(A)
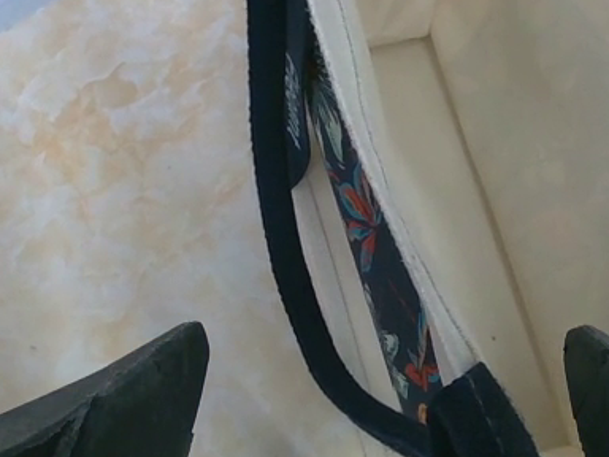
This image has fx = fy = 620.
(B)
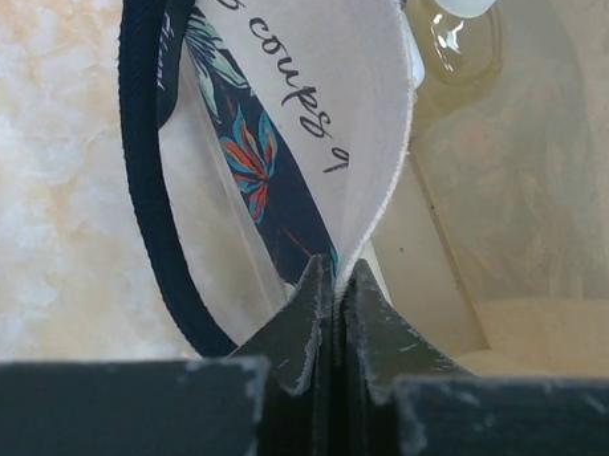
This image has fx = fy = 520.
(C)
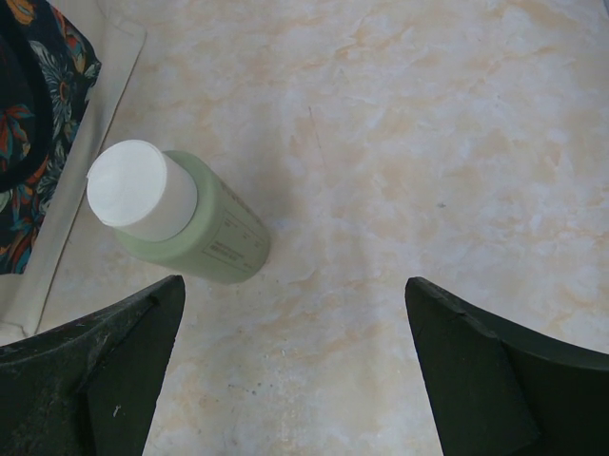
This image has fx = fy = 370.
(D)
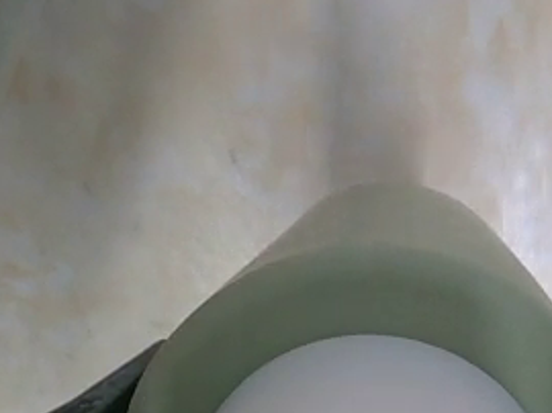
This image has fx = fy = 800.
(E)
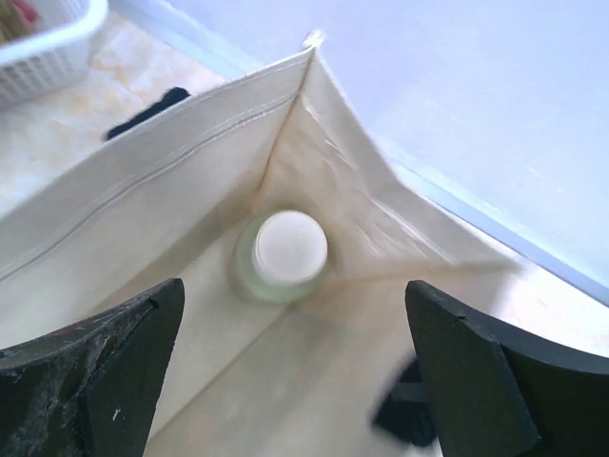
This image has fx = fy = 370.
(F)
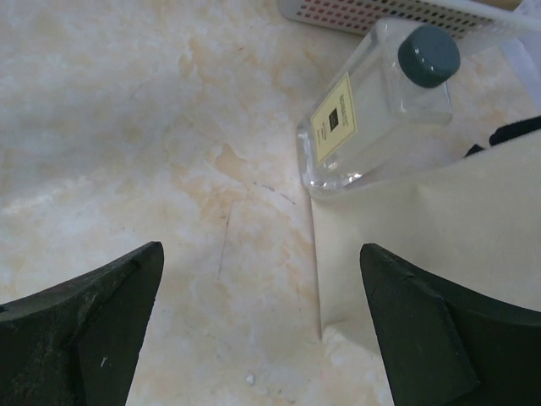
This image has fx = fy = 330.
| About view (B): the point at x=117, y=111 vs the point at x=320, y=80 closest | The point at x=320, y=80. |
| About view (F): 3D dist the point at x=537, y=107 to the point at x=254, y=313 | 0.507 m. |
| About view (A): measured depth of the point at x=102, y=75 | 0.436 m. |
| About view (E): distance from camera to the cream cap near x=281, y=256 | 0.240 m. |
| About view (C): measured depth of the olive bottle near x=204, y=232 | 0.210 m. |
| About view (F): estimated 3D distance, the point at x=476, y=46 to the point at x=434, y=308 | 0.458 m. |
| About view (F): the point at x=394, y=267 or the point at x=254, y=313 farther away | The point at x=254, y=313. |
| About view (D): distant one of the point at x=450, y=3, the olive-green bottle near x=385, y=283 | The point at x=450, y=3. |
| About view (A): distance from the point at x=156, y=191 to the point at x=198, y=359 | 0.279 m. |
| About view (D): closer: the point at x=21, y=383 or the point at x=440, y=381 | The point at x=440, y=381. |
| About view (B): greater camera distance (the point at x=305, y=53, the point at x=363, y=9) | The point at x=305, y=53. |
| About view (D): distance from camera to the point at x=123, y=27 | 0.295 m. |
